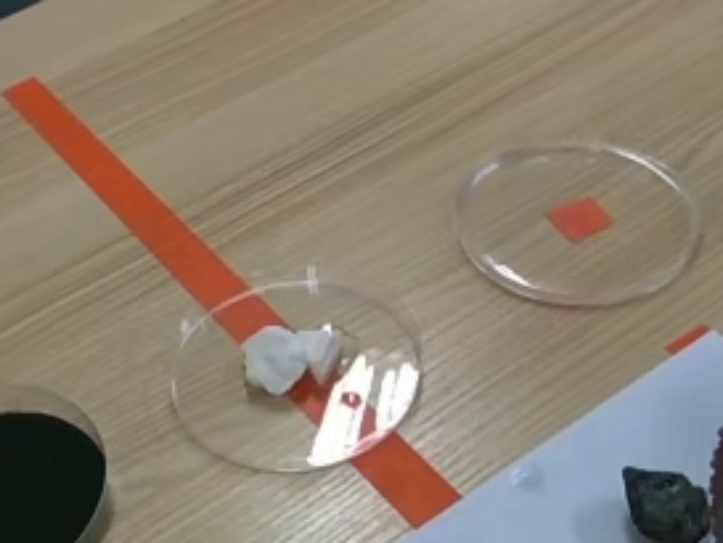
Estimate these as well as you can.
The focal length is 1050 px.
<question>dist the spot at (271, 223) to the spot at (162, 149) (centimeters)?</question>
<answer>approximately 7.5 centimeters</answer>
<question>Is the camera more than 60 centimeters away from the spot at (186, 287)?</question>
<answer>no</answer>
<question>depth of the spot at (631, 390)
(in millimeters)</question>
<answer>approximately 368 millimeters</answer>
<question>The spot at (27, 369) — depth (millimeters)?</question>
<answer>approximately 385 millimeters</answer>
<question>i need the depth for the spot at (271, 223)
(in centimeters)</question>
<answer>approximately 43.8 centimeters</answer>
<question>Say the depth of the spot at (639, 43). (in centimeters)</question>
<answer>approximately 51.6 centimeters</answer>
